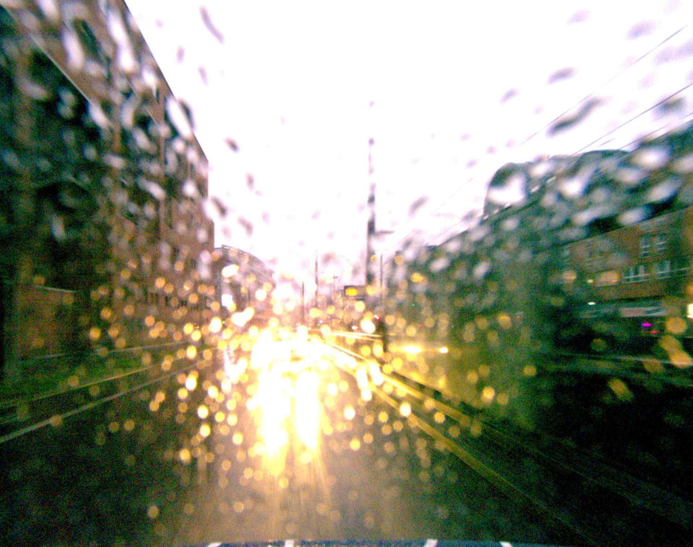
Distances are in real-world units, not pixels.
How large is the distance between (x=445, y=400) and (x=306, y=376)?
35.4 feet

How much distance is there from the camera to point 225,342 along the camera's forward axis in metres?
39.9

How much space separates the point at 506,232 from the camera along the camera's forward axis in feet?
243

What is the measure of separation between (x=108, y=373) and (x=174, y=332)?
20.6 m

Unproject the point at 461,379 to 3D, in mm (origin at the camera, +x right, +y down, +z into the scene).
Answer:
(1768, 1687, 6755)

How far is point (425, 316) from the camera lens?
847cm

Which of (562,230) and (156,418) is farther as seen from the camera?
(156,418)

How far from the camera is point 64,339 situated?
18650mm

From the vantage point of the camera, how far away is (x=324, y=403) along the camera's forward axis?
8.79 meters

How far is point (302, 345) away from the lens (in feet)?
57.9

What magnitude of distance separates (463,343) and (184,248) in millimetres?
35405

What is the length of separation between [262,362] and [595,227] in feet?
47.0

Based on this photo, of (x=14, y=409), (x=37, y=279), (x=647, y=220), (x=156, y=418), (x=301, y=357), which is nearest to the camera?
(x=647, y=220)

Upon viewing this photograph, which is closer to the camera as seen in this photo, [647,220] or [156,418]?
[647,220]

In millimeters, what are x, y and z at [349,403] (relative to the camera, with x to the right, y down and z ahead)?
(20, 2757, 8705)

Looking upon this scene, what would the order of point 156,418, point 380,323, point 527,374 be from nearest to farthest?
1. point 527,374
2. point 156,418
3. point 380,323

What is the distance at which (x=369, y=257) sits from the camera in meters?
19.5

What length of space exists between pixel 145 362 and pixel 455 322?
53.2ft

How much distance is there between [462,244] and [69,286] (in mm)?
23268

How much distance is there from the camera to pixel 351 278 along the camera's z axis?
19510 millimetres

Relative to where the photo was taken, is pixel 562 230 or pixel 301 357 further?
pixel 301 357

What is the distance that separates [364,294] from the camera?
19.2 m

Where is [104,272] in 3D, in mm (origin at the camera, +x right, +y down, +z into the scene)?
(-13819, -85, 22481)
